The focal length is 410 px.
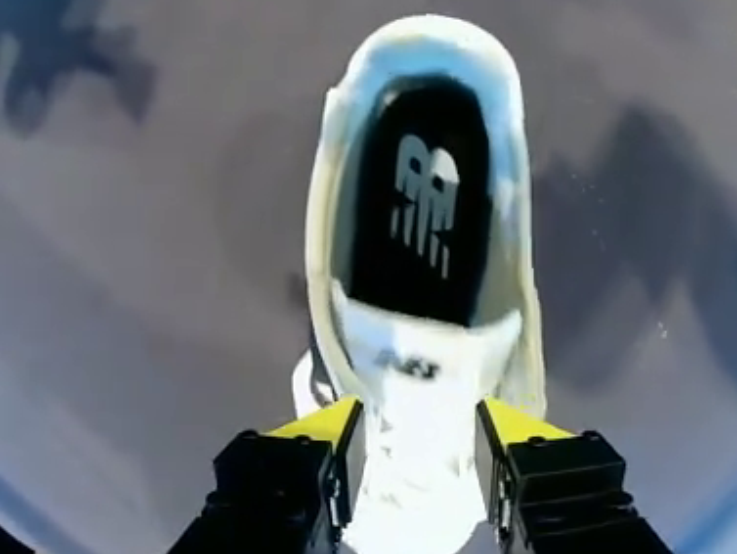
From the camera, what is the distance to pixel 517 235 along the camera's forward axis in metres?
0.127

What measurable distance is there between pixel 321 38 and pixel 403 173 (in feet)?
0.311

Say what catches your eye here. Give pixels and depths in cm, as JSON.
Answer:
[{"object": "insole", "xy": [425, 208], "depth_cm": 17.4}]

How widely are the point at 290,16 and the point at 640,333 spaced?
291 millimetres

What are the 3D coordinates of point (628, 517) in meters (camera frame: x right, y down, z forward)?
(0.049, 0.050, 0.059)

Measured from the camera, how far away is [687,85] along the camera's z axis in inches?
7.46

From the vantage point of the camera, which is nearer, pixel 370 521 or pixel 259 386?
pixel 370 521

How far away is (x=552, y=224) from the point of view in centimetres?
21.3

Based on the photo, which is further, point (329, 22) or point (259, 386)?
point (259, 386)

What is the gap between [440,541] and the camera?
19.2 cm

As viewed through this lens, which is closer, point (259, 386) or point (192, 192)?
point (192, 192)

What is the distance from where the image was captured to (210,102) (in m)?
0.201

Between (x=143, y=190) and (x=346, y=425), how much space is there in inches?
7.46

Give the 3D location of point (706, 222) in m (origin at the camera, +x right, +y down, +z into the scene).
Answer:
(0.230, -0.034, 0.210)

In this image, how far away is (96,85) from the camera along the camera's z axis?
198 mm

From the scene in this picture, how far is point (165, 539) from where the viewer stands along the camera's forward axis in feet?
0.905

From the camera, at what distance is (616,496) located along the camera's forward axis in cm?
6.6

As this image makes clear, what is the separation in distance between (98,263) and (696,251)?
39.6 centimetres
